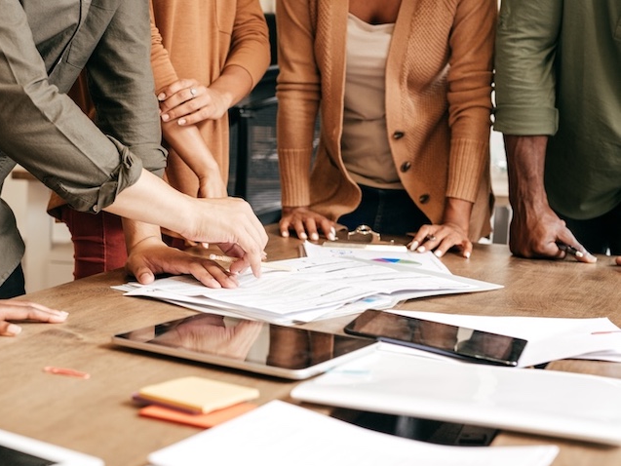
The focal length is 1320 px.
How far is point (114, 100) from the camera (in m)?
1.761
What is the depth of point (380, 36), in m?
2.276
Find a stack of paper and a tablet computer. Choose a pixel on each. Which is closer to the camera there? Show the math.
Stack of paper: at (311, 288), depth ~ 157.2 cm
Tablet computer: at (248, 344), depth ~ 126.2 cm
Compare the depths: 126.2 < 157.2
Closer: tablet computer
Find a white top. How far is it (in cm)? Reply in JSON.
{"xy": [368, 105], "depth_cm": 231.2}
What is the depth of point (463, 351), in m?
1.279
